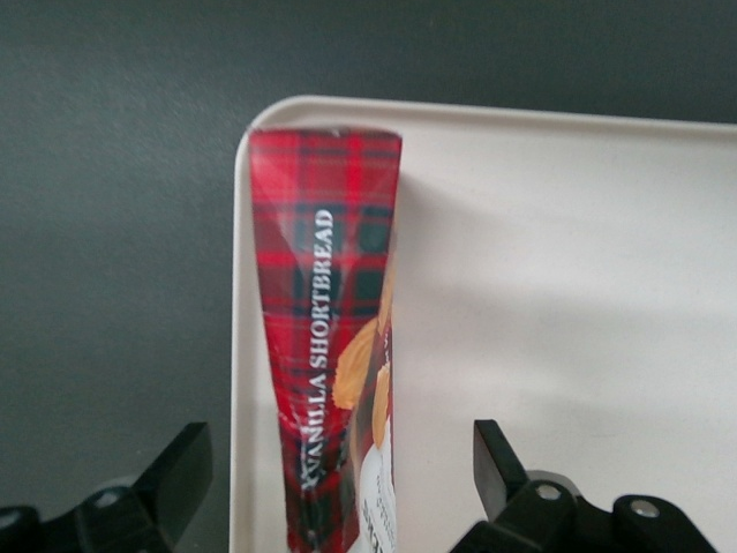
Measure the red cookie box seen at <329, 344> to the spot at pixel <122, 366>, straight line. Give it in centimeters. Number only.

17.3

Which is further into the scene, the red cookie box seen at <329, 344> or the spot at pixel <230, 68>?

spot at pixel <230, 68>

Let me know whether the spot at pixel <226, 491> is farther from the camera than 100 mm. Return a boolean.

True

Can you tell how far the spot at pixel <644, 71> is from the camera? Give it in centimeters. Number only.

21.7

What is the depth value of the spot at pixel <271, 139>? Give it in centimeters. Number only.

10.3

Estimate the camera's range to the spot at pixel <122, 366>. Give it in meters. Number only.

0.229

